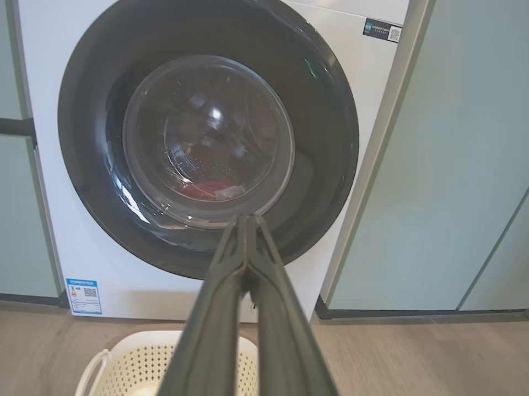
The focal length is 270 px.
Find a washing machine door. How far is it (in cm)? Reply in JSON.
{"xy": [206, 142], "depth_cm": 52.5}
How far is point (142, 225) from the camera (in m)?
0.54
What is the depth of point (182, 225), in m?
0.55
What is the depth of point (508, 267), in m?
0.74
